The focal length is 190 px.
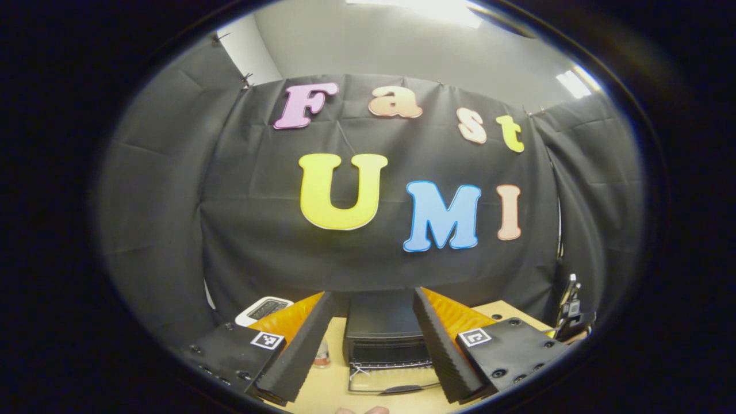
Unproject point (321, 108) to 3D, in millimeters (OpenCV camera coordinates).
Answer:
(-219, -538, 712)

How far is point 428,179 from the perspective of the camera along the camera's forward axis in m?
0.728

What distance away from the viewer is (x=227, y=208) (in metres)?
0.639

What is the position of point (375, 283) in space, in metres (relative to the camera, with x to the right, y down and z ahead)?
(0.028, 0.334, 0.692)

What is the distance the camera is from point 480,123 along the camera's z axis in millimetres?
753

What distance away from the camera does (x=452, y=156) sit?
0.737 meters

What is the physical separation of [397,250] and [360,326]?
384 mm

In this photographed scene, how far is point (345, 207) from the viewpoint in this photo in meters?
0.719

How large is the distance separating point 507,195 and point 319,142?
94.0cm

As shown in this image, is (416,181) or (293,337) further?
(416,181)

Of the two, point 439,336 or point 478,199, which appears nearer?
point 439,336

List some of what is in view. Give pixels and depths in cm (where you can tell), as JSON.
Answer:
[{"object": "white toaster", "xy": [263, 309], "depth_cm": 43.3}, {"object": "black electric oven", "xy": [383, 331], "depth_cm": 35.9}, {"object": "small bottle", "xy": [322, 355]}]

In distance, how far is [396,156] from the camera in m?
0.729

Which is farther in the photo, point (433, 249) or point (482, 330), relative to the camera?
point (433, 249)

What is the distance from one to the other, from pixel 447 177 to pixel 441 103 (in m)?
0.464

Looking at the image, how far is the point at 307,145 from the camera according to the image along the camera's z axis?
2.317 feet

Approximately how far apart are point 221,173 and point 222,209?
7.59 inches

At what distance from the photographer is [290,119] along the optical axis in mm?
707
